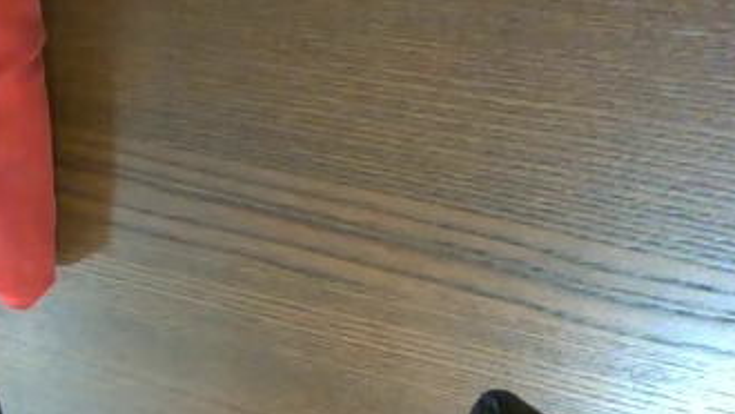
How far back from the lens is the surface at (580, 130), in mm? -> 224 mm
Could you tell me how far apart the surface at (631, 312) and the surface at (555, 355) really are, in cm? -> 2.7 cm
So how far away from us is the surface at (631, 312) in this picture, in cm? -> 24.3 cm
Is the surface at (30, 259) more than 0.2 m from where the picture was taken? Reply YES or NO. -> YES
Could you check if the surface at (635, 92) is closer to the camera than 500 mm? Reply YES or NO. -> YES
